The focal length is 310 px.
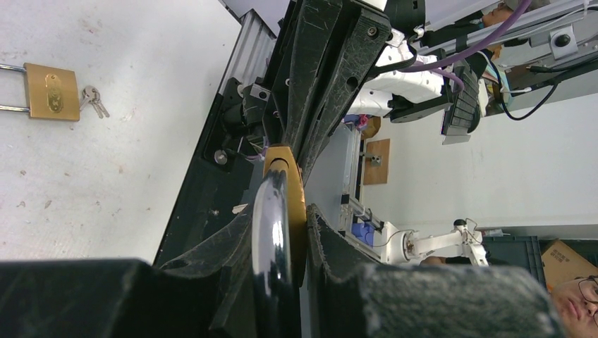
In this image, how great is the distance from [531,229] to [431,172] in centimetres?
78.3

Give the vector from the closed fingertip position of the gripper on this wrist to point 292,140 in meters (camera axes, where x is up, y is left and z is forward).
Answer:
(0.037, -0.002, 0.041)

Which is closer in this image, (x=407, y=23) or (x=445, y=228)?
(x=407, y=23)

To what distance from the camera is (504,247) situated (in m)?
2.06

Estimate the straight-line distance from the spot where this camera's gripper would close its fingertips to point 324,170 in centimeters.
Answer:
75.4

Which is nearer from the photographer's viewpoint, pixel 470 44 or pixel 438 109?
pixel 438 109

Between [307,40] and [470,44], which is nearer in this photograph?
[307,40]

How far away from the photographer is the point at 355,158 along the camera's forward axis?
107.1 centimetres

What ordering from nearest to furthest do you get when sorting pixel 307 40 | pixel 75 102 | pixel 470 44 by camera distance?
pixel 307 40 < pixel 75 102 < pixel 470 44

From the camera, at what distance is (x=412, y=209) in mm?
2530

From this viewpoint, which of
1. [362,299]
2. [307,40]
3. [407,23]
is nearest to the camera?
[362,299]

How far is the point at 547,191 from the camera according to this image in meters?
2.03

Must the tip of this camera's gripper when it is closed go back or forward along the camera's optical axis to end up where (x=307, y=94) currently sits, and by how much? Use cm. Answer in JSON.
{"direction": "forward", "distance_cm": 4.2}

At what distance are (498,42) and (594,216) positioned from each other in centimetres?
189.7

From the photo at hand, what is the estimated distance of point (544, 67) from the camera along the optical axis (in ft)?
1.83

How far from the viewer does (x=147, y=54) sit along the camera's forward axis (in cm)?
50.1

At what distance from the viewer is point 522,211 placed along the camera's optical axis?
6.808ft

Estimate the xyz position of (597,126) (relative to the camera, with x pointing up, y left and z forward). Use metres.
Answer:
(0.310, -2.009, 2.020)

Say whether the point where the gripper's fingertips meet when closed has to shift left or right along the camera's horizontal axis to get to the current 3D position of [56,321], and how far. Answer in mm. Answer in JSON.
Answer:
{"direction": "left", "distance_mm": 19}

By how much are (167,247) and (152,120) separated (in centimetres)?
20.6

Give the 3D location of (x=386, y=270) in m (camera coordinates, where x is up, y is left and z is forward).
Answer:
(-0.011, -0.010, 0.033)

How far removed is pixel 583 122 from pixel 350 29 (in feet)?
8.90

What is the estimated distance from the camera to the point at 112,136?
1.445 ft

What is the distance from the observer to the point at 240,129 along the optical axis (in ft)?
1.92

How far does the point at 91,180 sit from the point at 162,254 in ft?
0.49

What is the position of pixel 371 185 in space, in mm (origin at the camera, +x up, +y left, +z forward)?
(-119, -693, 2837)

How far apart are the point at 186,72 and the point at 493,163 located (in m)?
2.44
